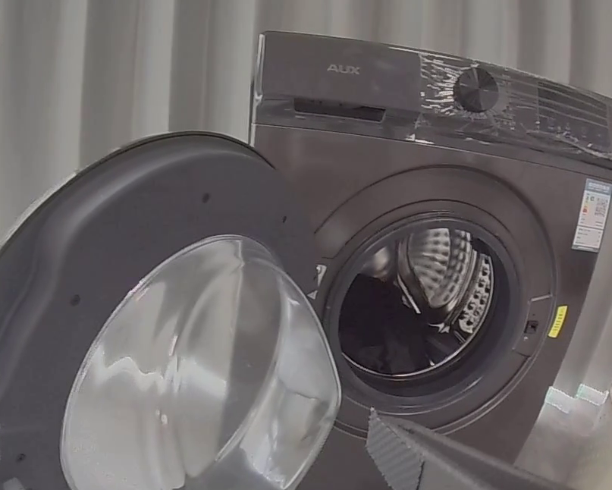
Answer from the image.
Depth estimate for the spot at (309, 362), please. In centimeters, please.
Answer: 39.6 centimeters
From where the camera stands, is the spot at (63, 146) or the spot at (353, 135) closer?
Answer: the spot at (353, 135)
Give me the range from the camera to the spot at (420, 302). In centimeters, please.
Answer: 92.5 centimeters
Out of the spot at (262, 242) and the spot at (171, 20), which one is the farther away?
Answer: the spot at (171, 20)
